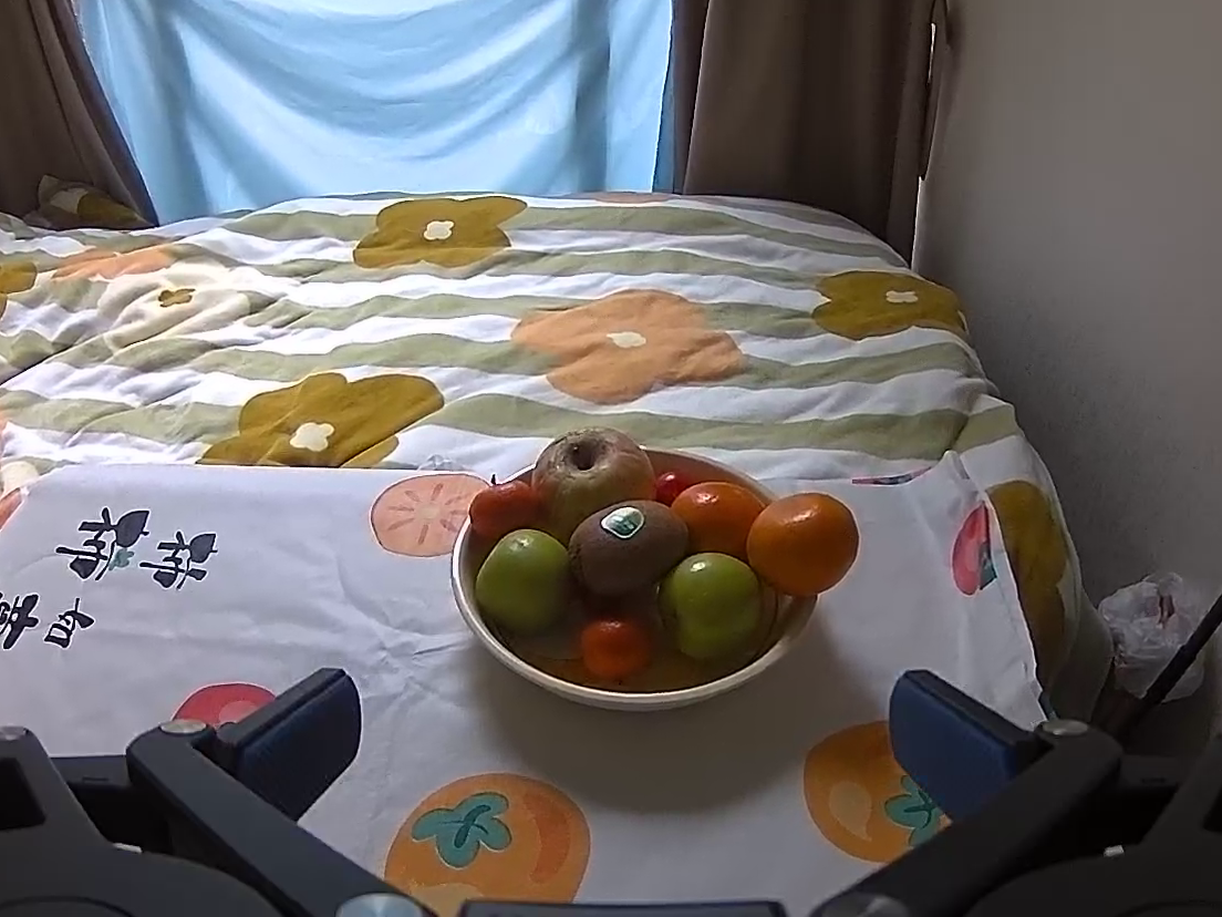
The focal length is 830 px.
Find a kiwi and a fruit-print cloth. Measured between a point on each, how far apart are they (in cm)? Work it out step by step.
Kiwi: at (630, 543), depth ≈ 41.3 cm
Fruit-print cloth: at (483, 782), depth ≈ 37.6 cm
Gap in the image plane ≈ 13.4 cm
Depth gap = 41.3 - 37.6 = 3.7 cm
Total distance = √(gap in the image plane² + depth gap²) = √(13.4² + 3.7²) = 13.9 cm
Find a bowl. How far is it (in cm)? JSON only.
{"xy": [673, 682], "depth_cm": 41.2}
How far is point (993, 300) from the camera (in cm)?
127.2
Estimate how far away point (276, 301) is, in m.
1.163
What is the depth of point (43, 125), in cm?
141.7
